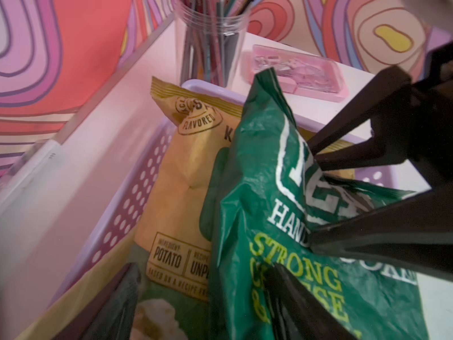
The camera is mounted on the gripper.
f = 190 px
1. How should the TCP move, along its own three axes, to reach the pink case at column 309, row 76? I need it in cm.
21.7 cm right / 6.9 cm up / 35.6 cm forward
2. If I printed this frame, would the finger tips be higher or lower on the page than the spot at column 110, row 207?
Lower
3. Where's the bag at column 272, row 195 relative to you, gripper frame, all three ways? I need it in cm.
3.8 cm right / 2.8 cm up / 2.4 cm forward
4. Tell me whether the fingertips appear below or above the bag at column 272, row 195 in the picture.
Below
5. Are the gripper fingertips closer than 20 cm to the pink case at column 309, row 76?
No
